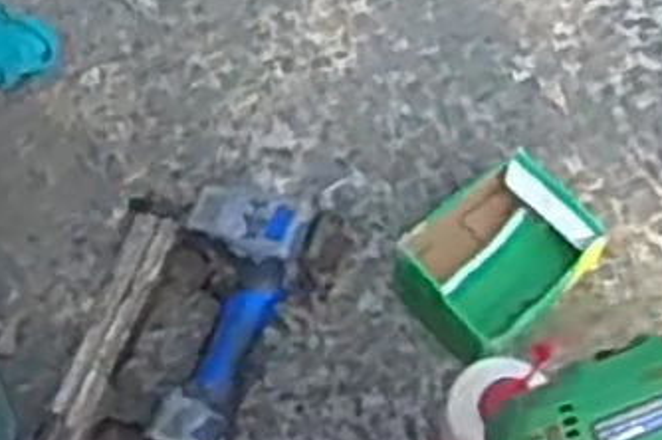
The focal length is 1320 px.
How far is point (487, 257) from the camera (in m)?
0.955
